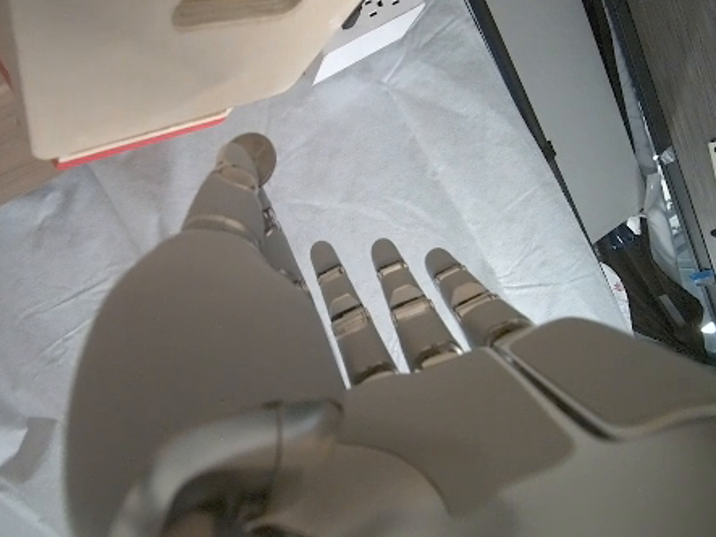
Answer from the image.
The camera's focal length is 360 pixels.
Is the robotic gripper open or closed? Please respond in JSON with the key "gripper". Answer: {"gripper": "open"}
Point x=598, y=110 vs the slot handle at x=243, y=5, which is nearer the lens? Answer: the slot handle at x=243, y=5
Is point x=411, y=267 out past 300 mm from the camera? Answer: yes
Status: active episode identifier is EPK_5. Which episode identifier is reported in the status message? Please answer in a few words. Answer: The identifier is EPK_5.
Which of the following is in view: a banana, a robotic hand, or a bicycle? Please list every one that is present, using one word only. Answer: Hand
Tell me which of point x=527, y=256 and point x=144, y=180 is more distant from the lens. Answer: point x=527, y=256
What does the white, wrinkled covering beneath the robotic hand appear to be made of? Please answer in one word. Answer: Fabric
